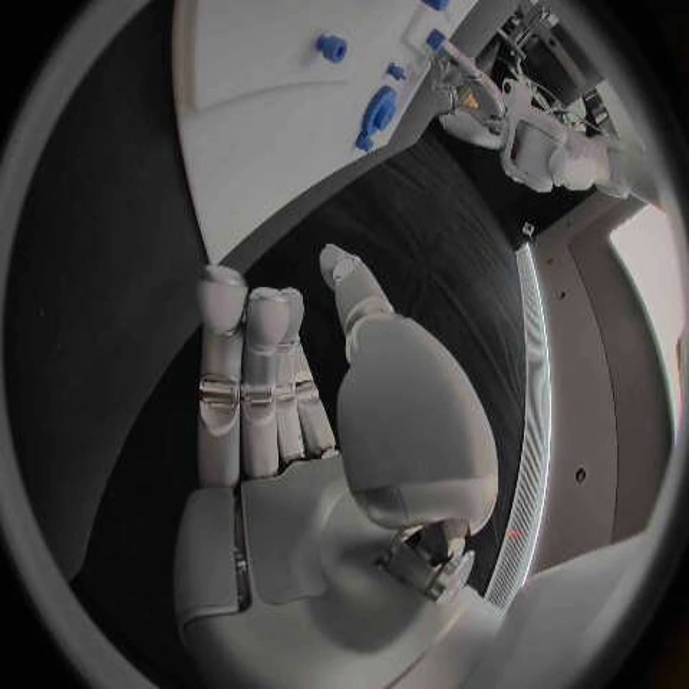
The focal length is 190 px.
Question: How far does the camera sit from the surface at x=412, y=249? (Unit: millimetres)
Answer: 966

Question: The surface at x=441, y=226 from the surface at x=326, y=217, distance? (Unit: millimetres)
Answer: 906

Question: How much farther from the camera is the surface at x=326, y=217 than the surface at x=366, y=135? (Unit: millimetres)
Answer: 568

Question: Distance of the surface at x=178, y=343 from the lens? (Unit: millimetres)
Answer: 163

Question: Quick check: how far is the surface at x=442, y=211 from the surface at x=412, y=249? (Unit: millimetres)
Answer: 618

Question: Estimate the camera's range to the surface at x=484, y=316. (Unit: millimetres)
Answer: 1193

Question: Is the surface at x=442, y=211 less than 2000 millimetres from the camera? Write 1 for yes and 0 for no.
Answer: 1

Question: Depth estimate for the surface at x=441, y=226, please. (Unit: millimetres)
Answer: 1163

